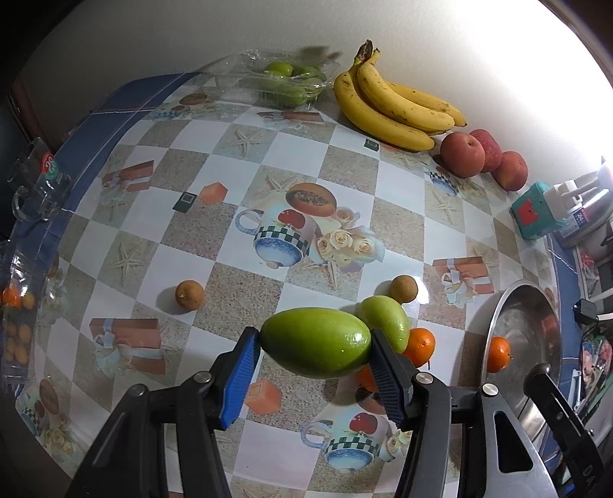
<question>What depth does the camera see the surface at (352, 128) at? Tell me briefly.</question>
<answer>Roughly 29.6 centimeters.</answer>
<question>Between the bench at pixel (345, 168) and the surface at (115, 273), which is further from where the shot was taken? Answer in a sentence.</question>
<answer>That's the bench at pixel (345, 168).</answer>
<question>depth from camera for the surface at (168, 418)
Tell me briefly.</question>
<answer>Roughly 6.1 centimeters from the viewpoint.</answer>
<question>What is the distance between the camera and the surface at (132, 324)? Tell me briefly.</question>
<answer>17.2 centimeters or so.</answer>
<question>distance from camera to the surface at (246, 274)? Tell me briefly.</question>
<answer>About 20.5 centimeters from the camera.</answer>
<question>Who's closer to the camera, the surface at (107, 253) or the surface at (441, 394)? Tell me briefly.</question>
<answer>Closer: the surface at (441, 394)</answer>
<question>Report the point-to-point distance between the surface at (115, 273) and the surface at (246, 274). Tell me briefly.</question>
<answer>14.8 centimeters</answer>
